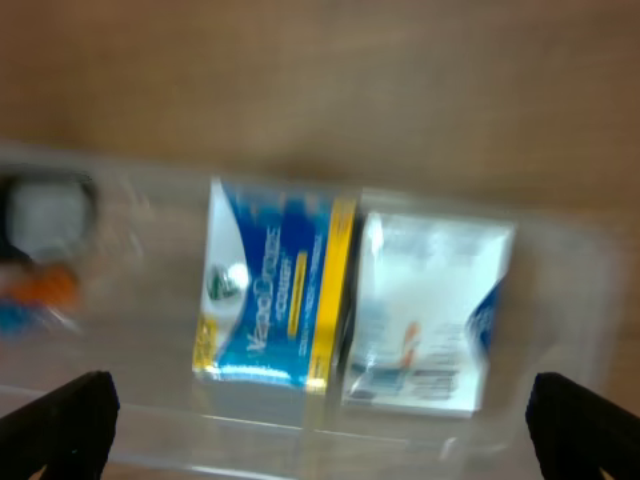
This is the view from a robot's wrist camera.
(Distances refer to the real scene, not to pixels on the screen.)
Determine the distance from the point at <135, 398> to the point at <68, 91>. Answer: Approx. 20.8 cm.
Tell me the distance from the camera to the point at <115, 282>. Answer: Approx. 28.6 cm.
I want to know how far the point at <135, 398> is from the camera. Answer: Approx. 29.8 cm.
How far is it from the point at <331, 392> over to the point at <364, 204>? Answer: Approx. 13.0 cm.
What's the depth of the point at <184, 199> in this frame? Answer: Approx. 27.7 cm.
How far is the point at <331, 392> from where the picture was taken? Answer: Approx. 29.7 cm.
